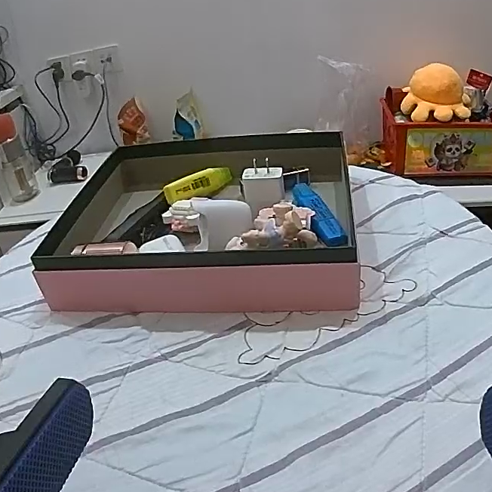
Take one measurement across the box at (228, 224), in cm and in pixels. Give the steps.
Real size: about 30.4 cm
Edge pixels: (48, 232), (353, 220)
Size in pixels = sqrt((353 - 48)^2 + (232 - 220)^2) = 305 px
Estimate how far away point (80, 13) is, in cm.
116.5
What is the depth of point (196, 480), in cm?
25.6
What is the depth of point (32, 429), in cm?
8.2
